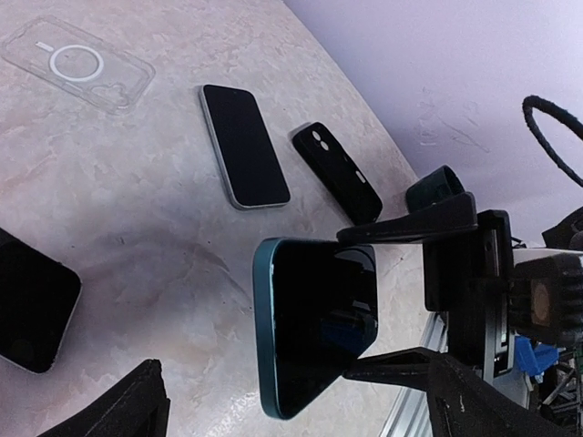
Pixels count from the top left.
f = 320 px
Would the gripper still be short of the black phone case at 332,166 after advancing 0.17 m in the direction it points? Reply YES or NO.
YES
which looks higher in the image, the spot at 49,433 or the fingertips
the fingertips
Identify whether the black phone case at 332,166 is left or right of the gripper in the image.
right
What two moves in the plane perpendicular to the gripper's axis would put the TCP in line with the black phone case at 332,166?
right by 0.052 m and down by 0.031 m
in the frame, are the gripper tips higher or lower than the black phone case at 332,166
lower
